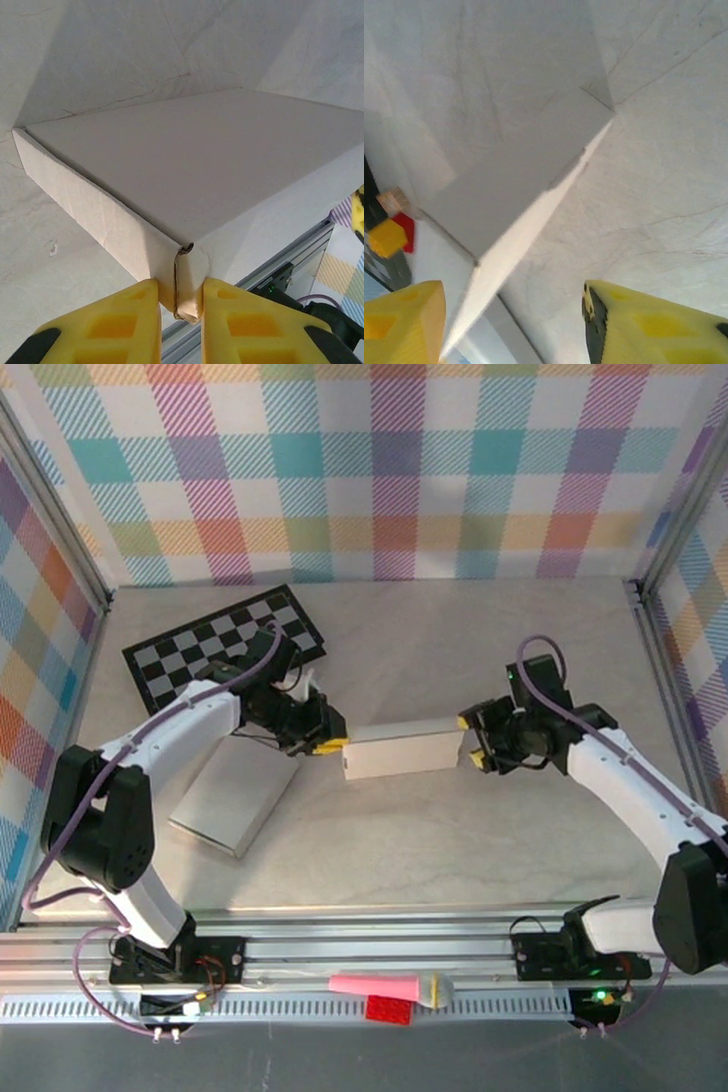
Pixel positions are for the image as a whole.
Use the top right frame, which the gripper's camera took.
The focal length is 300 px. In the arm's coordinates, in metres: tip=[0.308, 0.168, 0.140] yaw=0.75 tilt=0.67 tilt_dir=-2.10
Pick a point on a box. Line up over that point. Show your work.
Box: pixel (512, 174)
Going straight down, the gripper lands at: (642, 137)
Error right in the image ≈ -0.029 m
Error up in the image ≈ 0.012 m, ignoring height (the point only appears below the landing spot because of the viewpoint)
Image right, in the arm's axes = (cos(yaw), sin(yaw)) = (cos(0.75), sin(0.75)) = (0.732, 0.682)
Image up, in the arm's axes = (-sin(yaw), cos(yaw)) = (-0.682, 0.732)
Move = error right · image right + error up · image up = -0.029 · (0.732, 0.682) + 0.012 · (-0.682, 0.732) = (-0.029, -0.011) m
New position = tip + move = (0.308, 0.168) + (-0.029, -0.011) = (0.279, 0.157) m
Distance to move = √((-0.029)² + (-0.011)²) = 0.031 m
Lined up before the move (within 0.02 m)? 0.031 ≥ 0.02, so no
